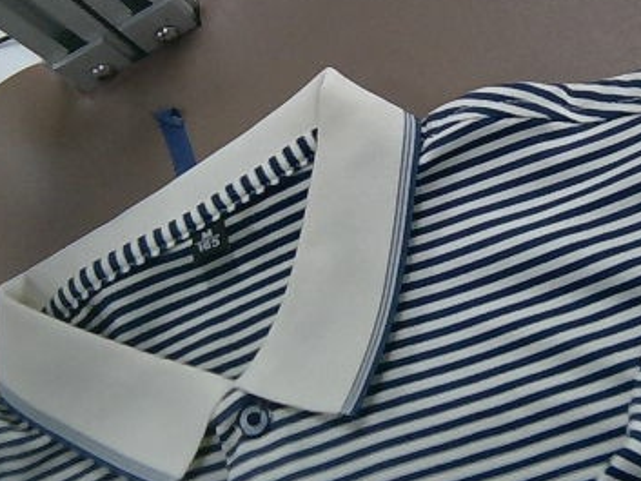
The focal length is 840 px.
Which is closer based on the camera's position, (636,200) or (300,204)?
(636,200)

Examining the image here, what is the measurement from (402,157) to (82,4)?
14.5 centimetres

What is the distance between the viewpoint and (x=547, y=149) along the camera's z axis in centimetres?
28.5

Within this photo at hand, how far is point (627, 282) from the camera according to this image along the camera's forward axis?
26.0cm

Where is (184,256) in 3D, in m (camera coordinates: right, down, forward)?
(-0.052, 0.006, 0.330)

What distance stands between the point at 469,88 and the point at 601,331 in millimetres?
105

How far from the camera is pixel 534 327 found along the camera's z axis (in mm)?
271

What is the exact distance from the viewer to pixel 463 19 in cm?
32.0

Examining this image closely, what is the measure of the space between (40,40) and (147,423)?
0.521 feet

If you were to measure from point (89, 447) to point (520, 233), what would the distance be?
175 millimetres

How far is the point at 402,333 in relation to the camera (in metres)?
0.289

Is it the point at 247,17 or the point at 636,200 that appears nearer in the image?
the point at 636,200

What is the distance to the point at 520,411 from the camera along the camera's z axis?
0.872 ft

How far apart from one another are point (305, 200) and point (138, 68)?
0.113 m

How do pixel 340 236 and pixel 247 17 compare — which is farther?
pixel 247 17

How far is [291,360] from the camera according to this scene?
0.299m

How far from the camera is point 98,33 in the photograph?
354 mm

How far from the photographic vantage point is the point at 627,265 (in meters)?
0.260

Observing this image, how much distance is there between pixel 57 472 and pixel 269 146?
147 mm

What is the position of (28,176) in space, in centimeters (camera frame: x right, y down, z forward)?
(-12.7, -2.8, 38.5)

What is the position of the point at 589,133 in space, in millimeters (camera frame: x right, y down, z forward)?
(93, -37, 283)

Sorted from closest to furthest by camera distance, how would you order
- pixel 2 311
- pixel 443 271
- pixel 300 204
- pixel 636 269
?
pixel 636 269, pixel 443 271, pixel 300 204, pixel 2 311

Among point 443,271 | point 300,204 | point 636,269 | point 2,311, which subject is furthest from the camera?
point 2,311
